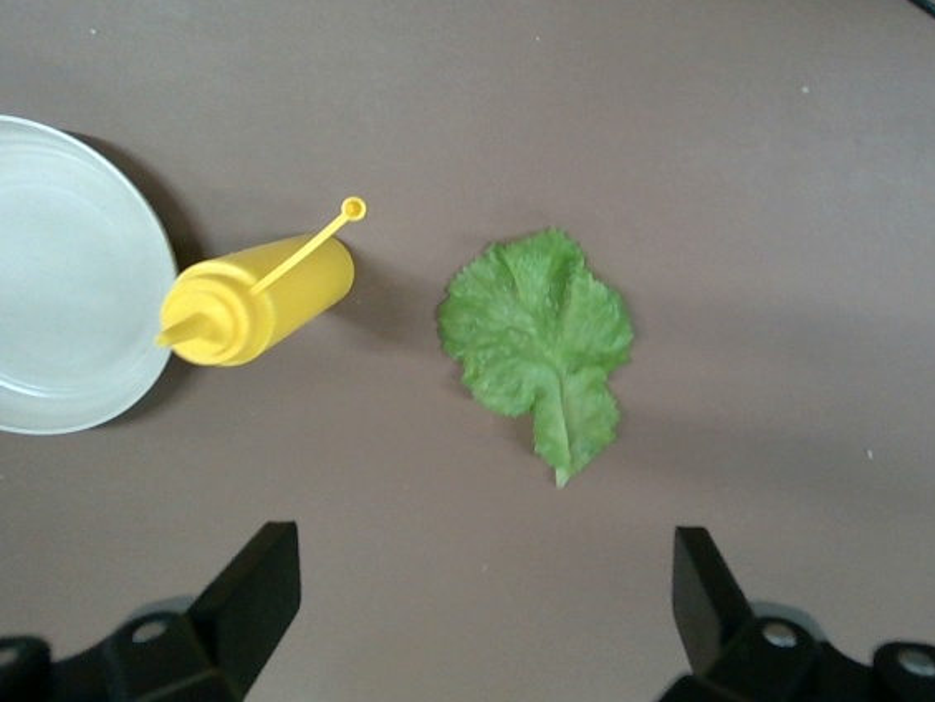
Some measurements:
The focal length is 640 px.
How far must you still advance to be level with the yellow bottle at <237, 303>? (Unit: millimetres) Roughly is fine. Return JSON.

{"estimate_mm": 109}

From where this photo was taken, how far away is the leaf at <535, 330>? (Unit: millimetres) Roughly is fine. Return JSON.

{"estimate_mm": 402}

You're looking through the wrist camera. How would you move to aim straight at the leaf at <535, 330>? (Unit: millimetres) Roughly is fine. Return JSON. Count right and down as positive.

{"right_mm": 14, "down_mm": -17}

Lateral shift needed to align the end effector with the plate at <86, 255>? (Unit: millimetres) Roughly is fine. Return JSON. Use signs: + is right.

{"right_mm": -273}

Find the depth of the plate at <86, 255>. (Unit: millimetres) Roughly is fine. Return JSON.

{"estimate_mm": 407}

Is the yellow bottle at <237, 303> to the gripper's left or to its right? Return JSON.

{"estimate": "left"}

